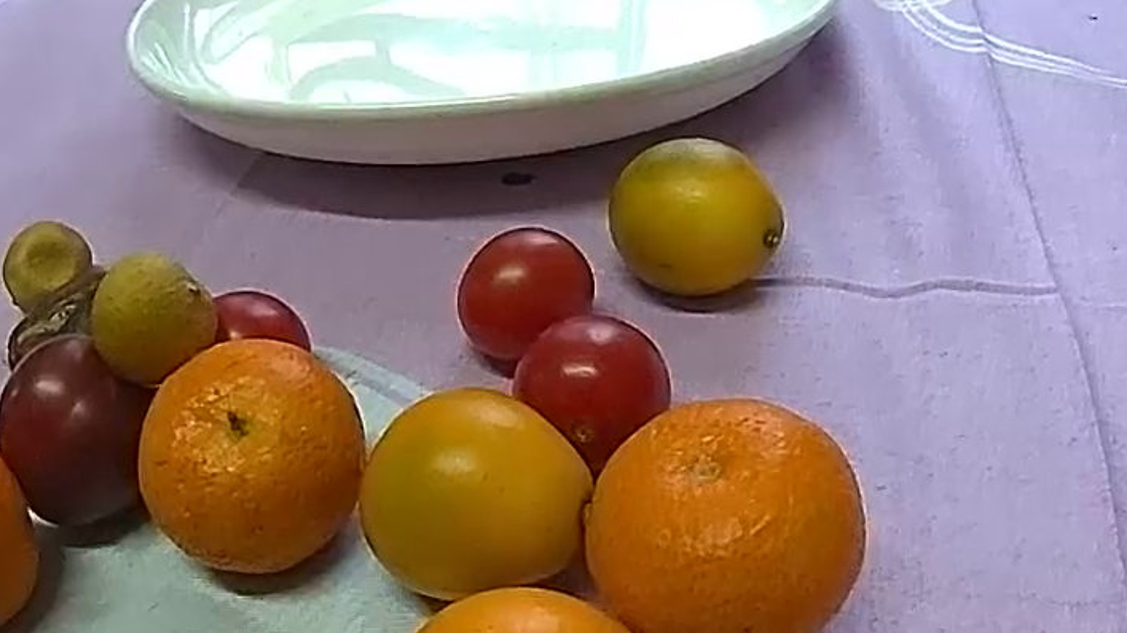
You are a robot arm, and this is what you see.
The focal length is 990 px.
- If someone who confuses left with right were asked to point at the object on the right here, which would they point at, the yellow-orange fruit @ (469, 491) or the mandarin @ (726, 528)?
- the yellow-orange fruit
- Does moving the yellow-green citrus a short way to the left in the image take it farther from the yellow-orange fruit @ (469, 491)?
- no
